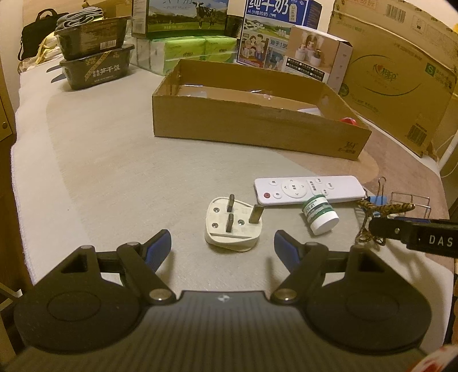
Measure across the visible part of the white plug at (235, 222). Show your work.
Actual span ≈ 5.0 cm
Edges: (206, 215), (261, 230)
Span in pixels = √((261 − 206)² + (230 − 215)²) = 57 px
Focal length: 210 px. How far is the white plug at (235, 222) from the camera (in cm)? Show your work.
Distance = focal length × actual span ÷ span in pixels = 210 × 5.0 ÷ 57 = 18.4 cm
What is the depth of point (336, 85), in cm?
48.0
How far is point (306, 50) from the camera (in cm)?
41.7
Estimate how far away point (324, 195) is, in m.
0.229
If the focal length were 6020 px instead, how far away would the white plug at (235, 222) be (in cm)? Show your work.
Distance = focal length × actual span ÷ span in pixels = 6020 × 5.0 ÷ 57 = 528.1 cm
